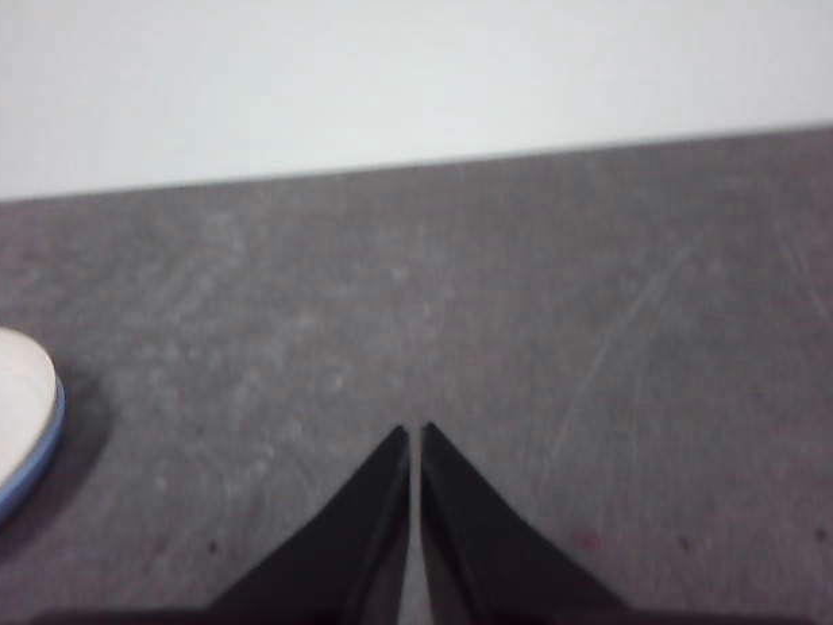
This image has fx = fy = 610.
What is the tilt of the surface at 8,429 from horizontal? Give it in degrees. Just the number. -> 14
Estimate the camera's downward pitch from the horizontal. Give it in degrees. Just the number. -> 31
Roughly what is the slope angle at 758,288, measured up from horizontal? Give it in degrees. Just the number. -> 0
